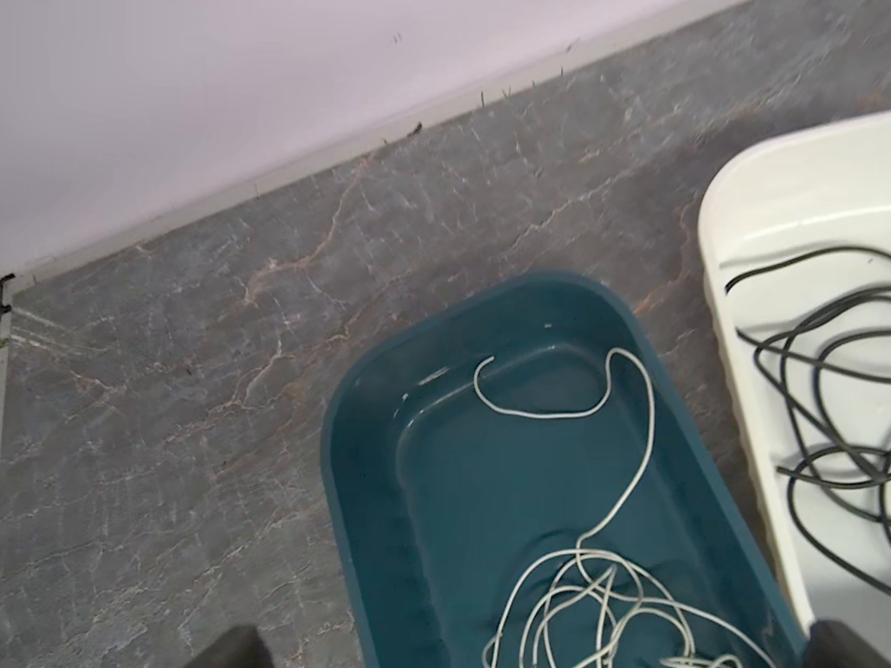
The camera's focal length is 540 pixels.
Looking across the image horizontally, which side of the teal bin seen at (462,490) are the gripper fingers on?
right
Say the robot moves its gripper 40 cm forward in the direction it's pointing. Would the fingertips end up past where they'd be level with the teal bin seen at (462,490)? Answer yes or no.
yes
